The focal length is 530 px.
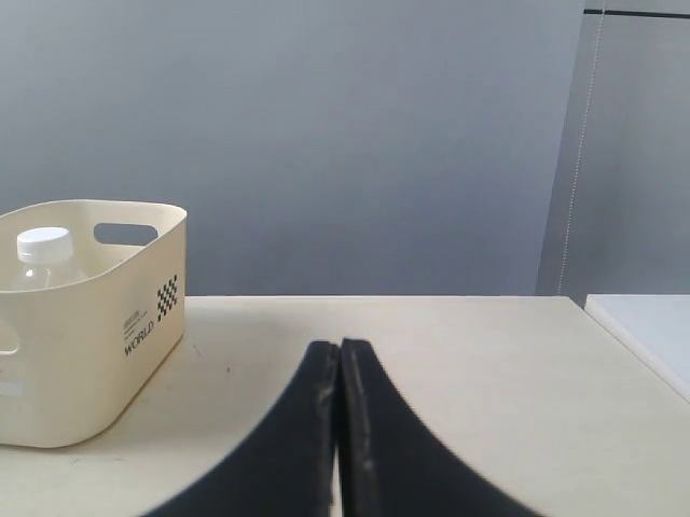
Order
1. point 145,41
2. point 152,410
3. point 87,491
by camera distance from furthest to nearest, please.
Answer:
1. point 145,41
2. point 152,410
3. point 87,491

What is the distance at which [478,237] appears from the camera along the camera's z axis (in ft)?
3.138

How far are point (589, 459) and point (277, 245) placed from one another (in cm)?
64.1

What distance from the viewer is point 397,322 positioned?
632 millimetres

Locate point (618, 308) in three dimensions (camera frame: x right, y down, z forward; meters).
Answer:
(0.340, 0.090, 0.664)

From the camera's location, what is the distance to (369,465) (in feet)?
0.231

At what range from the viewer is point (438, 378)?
523 mm

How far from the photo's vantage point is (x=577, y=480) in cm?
39.9

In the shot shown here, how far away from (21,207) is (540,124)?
90.4 centimetres

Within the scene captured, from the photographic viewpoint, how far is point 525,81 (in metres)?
0.874

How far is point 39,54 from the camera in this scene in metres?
0.852

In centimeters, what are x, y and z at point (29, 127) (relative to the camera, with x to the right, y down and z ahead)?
(-52.0, -18.0, 88.9)

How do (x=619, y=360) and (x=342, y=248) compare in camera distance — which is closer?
(x=619, y=360)

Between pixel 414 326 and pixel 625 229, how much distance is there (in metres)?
0.600

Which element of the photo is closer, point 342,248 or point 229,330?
point 229,330

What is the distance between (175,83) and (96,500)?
26.15 inches

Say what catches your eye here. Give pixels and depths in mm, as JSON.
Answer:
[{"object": "lighter grey panel", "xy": [636, 152], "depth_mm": 958}, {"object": "bottle", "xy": [42, 259], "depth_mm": 444}]

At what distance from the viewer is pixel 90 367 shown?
40.8 centimetres
